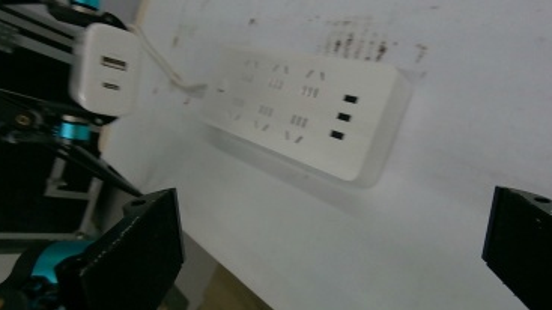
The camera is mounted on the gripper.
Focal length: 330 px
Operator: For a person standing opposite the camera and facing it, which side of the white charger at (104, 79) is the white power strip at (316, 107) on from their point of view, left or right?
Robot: left
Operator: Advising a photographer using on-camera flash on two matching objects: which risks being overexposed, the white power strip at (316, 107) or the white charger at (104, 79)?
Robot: the white charger
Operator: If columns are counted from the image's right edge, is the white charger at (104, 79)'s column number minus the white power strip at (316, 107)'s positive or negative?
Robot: positive
